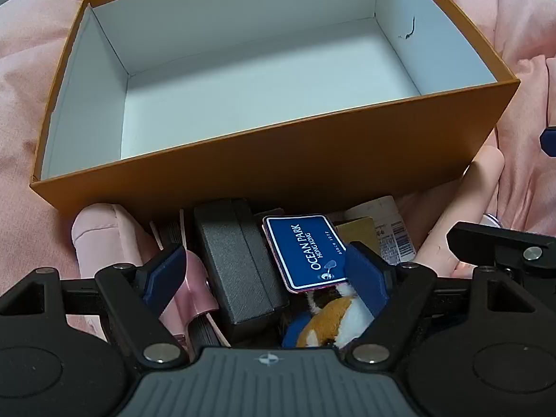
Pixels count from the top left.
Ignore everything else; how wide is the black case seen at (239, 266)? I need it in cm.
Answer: ~3.5 cm.
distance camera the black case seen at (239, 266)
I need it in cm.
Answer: ~18.2 cm.
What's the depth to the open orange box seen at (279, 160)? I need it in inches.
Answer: ~7.1 in.
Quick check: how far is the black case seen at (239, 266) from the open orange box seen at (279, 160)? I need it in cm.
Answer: ~6.0 cm.
